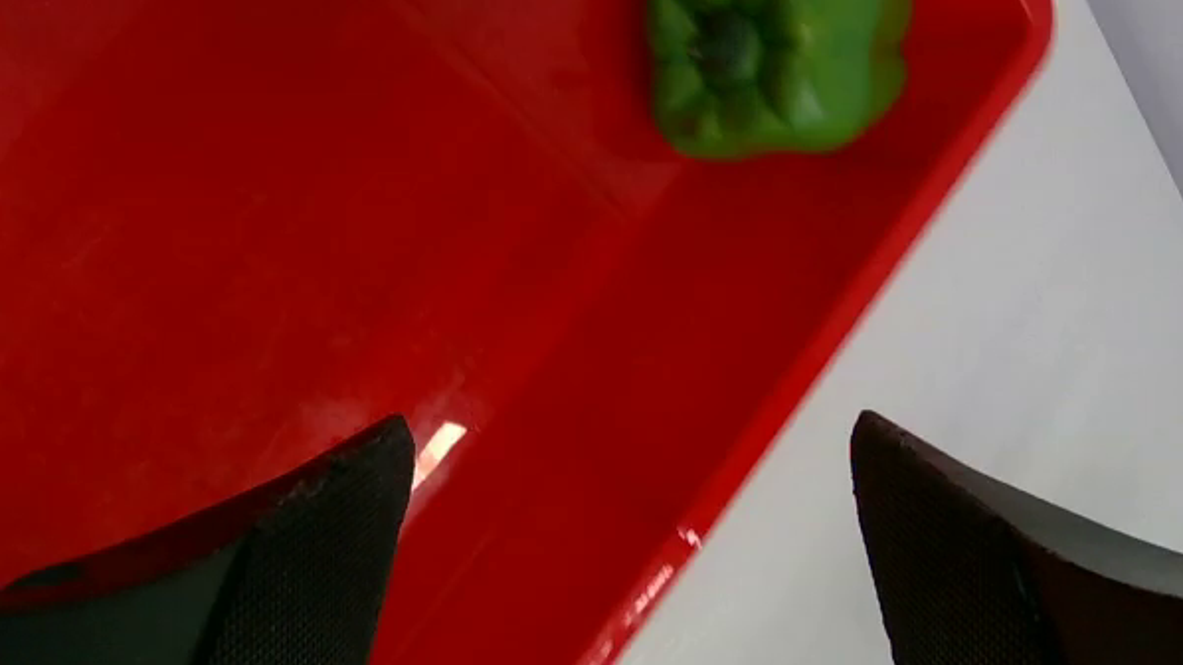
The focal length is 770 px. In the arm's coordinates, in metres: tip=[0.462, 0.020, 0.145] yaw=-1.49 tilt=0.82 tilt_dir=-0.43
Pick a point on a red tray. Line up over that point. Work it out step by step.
Red tray: pixel (339, 173)
Where the gripper would land: (447, 320)
Gap right in the image ≈ -0.030 m
Gap up in the image ≈ 0.049 m
Image right, in the arm's axes = (cos(yaw), sin(yaw)) = (cos(-1.49), sin(-1.49)) = (0.081, -0.997)
Image up, in the arm's axes = (-sin(yaw), cos(yaw)) = (0.997, 0.081)
Move = gap right × image right + gap up × image up = -0.030 × (0.081, -0.997) + 0.049 × (0.997, 0.081) = (0.046, 0.034) m
New position = tip + move = (0.462, 0.020) + (0.046, 0.034) = (0.508, 0.054) m
Distance to move = √(0.046² + 0.034²) = 0.057 m
Already lined up (within 0.02 m)? 0.057 ≥ 0.02, so no
